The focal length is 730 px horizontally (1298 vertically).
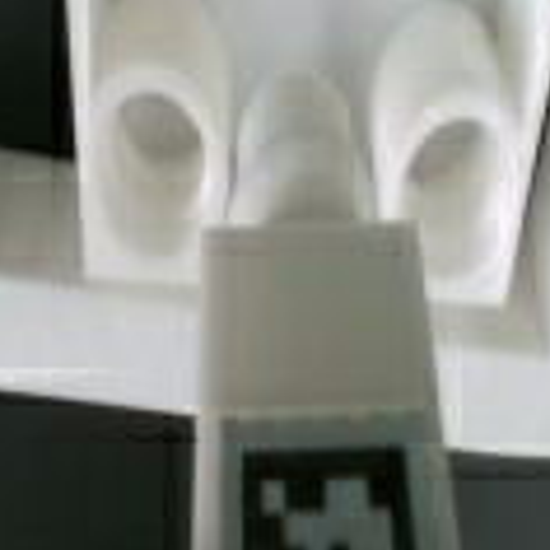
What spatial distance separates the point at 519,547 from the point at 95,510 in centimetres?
14.4

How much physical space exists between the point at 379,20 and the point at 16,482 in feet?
0.461

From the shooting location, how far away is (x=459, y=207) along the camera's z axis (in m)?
0.182

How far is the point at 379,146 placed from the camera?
176 mm

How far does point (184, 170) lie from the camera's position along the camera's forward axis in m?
0.189

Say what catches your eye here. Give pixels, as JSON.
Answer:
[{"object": "tagged leg", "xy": [333, 510]}]

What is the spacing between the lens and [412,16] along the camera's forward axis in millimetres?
177

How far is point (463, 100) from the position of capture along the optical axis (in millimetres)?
161

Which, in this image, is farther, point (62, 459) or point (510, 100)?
point (62, 459)

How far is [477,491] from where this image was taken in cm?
24.2

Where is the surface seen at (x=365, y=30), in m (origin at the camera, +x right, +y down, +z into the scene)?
(0.022, -0.034, 0.182)

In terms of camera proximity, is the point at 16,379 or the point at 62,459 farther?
the point at 62,459

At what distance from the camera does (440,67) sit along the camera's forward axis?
16.5 centimetres

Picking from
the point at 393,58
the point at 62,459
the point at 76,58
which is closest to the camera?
the point at 76,58

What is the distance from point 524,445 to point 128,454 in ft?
0.391

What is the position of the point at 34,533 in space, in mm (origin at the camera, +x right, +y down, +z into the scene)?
(-80, 48, 244)

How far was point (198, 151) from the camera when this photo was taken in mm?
189

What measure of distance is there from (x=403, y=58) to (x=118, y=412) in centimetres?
10.8
